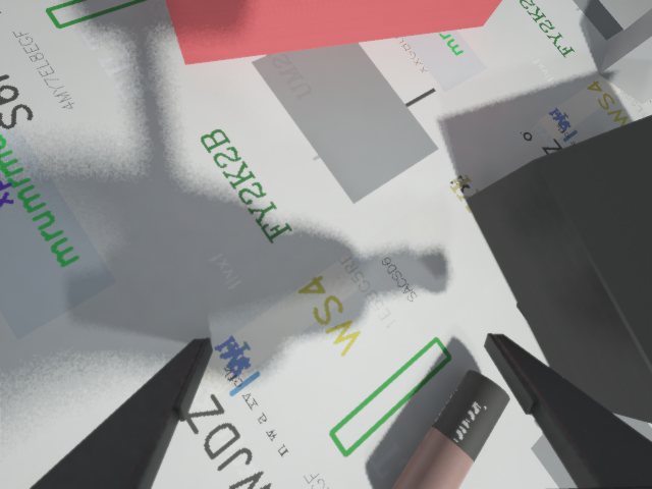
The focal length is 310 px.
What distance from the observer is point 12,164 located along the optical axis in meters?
0.127

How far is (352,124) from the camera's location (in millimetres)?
162

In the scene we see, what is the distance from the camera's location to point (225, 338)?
12.7cm

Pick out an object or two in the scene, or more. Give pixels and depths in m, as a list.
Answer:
- battery (455, 435): 0.120 m
- box (583, 260): 0.118 m

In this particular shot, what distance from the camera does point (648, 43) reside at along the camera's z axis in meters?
0.182

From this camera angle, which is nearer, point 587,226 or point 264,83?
point 587,226

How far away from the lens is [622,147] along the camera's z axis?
13.2 cm

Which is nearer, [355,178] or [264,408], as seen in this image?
[264,408]

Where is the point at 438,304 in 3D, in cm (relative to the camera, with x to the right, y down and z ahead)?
(5.3, 2.8, 14.8)

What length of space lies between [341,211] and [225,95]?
0.080 metres

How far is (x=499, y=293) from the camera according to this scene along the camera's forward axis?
15.6cm

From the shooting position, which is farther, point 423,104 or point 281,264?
point 423,104

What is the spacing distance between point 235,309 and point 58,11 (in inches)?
6.32

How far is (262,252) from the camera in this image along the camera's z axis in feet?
0.453

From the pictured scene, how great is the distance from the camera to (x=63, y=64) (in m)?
0.140

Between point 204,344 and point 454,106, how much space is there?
6.93 inches

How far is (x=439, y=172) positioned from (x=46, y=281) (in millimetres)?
180

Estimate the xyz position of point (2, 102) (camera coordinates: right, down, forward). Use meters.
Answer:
(-0.135, -0.060, 0.131)
